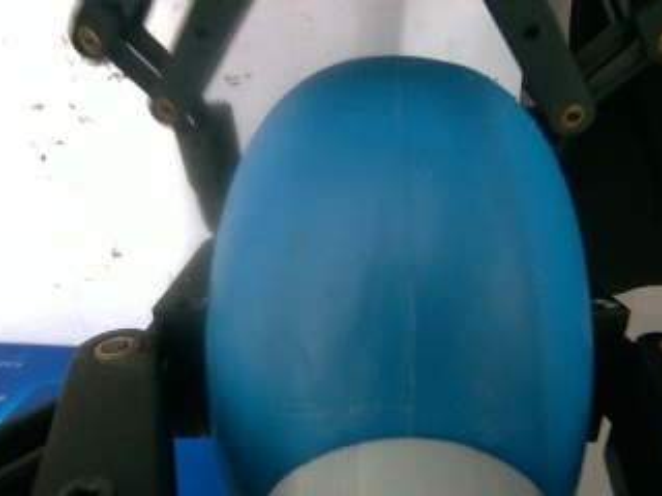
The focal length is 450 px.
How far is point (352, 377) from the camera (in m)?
0.064
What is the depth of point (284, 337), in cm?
6.7
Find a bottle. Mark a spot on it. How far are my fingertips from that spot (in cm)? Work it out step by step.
Where the fingertips would meet: pixel (363, 278), depth ≈ 11.4 cm
Bottle: pixel (398, 280), depth ≈ 6.6 cm
Ahead = object depth − fingertip depth = 6.6 − 11.4 = -4.8 cm
Right of the fingertips ≈ 0.1 cm
Down from the fingertips ≈ -0.3 cm
Total distance = √(ahead² + right² + down²) = √((-4.8)² + 0.1² + (-0.3)²) = 4.8 cm
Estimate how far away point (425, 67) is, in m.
0.084
